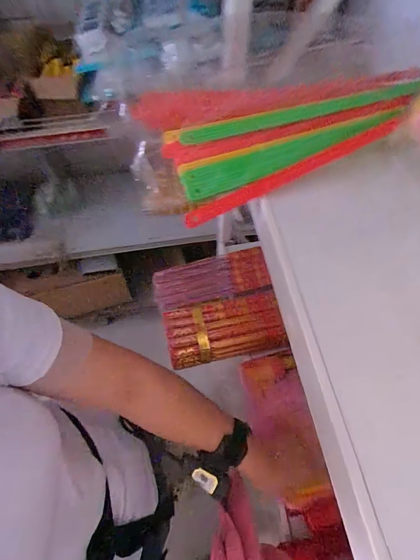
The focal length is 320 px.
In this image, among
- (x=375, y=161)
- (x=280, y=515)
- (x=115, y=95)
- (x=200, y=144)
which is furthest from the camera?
(x=115, y=95)

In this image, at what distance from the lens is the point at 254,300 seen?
64.3 centimetres

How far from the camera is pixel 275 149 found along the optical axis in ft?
1.209

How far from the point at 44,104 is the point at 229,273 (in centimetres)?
54.8

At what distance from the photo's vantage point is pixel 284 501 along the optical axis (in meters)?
0.503

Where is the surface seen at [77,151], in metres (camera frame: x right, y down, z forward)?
(-0.324, -0.312, 0.781)

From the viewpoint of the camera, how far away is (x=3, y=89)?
684mm

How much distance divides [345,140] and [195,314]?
39.4cm

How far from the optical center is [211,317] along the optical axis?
628 mm

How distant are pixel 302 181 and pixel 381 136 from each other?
100 mm

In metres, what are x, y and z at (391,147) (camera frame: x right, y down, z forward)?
(0.198, -0.145, 0.349)

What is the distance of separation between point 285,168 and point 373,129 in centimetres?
10.8

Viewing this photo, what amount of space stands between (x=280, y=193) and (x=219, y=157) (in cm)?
8.1

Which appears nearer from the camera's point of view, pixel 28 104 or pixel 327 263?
pixel 327 263

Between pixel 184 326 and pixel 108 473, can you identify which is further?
pixel 184 326

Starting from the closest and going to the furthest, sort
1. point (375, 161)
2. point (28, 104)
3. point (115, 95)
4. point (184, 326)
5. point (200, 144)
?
point (375, 161), point (200, 144), point (184, 326), point (28, 104), point (115, 95)

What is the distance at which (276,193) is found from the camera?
0.372m

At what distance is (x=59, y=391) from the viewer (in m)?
0.337

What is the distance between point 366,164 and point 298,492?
1.608 feet

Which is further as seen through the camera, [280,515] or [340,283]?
[280,515]

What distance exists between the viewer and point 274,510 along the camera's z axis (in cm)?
49.9

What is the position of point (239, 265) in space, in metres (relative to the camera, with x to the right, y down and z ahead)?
(0.063, -0.031, 0.677)

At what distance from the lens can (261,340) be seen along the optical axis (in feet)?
1.988
